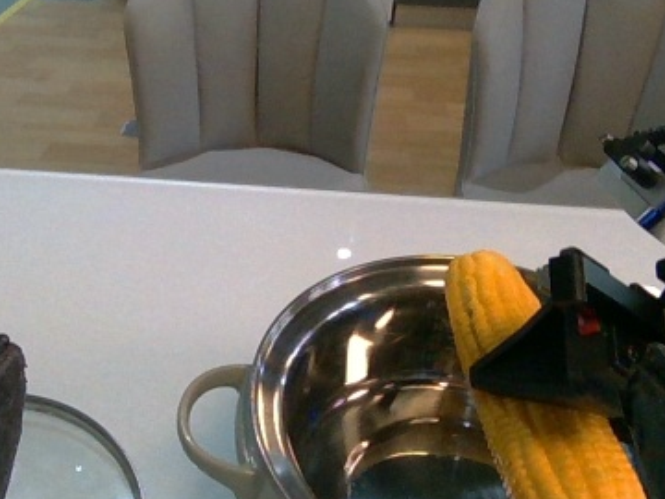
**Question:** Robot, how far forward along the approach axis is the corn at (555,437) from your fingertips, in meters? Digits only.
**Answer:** 0.121

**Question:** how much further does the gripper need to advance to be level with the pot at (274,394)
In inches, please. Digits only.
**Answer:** 7.9

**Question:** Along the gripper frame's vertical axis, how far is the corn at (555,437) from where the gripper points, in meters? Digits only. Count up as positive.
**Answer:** -0.145

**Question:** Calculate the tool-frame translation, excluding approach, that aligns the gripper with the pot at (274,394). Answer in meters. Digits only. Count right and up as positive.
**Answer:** [0.001, -0.200]

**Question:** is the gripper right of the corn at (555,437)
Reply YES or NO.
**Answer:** NO

